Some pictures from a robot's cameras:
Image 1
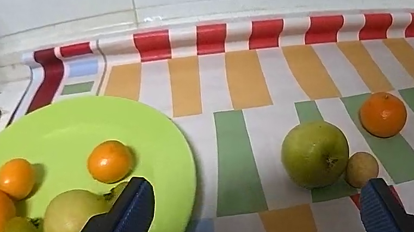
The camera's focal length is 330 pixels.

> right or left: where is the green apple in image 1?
right
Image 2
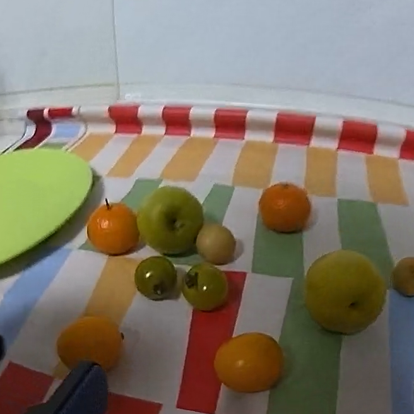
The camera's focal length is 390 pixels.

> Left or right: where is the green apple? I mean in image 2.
right
